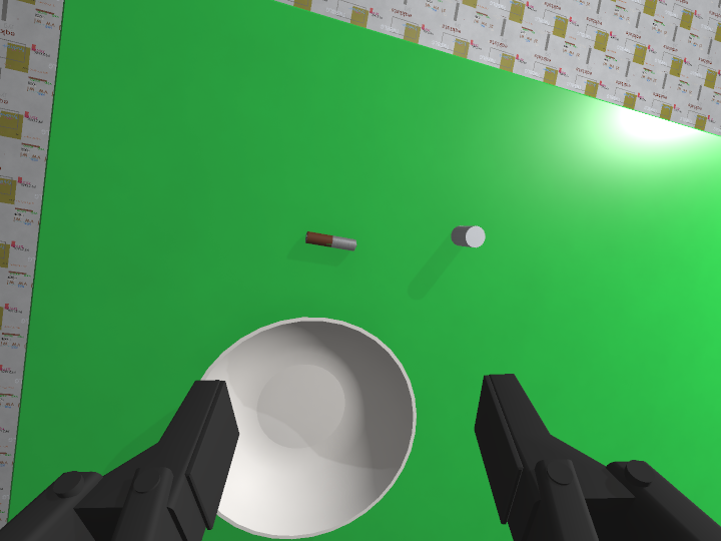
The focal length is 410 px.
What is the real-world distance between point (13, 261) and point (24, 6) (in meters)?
0.657

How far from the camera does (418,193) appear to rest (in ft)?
1.250

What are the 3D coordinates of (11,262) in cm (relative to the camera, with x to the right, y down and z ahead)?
(-93.8, -2.0, 110.2)

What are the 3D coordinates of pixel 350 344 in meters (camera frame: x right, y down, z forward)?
(-0.008, 0.064, 0.357)

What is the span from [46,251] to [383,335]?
284 millimetres

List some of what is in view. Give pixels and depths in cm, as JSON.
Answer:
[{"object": "battery", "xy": [330, 240], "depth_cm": 35.6}, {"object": "cap", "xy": [468, 235], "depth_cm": 36.5}, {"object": "bowl", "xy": [312, 426], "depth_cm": 37.9}]

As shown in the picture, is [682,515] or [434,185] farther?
[434,185]

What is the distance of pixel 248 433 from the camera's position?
1.194 ft

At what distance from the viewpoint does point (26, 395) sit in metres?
0.325

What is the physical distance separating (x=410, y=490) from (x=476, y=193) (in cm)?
30.3

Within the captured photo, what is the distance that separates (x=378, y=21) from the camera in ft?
4.108

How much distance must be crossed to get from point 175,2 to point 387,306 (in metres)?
0.302

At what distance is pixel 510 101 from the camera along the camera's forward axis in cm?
39.2

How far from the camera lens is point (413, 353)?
0.398 metres

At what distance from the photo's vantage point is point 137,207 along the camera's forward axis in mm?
328

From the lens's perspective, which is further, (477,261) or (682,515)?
(477,261)

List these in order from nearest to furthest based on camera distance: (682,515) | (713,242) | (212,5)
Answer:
(682,515)
(212,5)
(713,242)

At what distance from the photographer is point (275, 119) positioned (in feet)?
1.130
